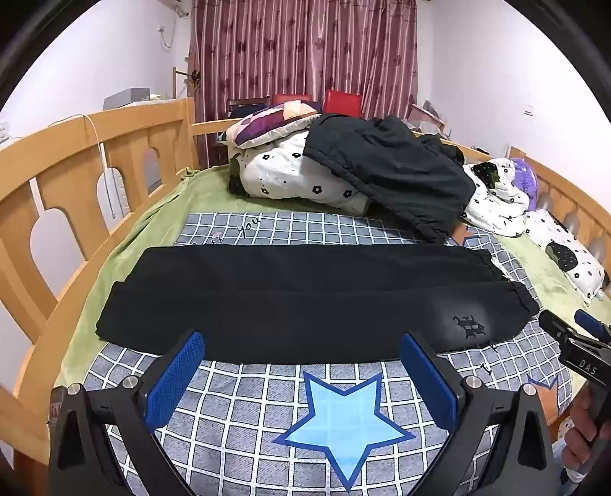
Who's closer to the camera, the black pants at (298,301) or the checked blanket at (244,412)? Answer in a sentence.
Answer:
The checked blanket sits closer.
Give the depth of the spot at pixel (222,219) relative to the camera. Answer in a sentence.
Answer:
I'd estimate 61.0 cm.
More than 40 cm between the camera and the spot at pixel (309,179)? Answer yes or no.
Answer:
yes
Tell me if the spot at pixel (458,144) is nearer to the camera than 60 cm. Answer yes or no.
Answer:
no
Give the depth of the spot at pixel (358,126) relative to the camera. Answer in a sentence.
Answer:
The camera is 61.6 cm from the spot at pixel (358,126).
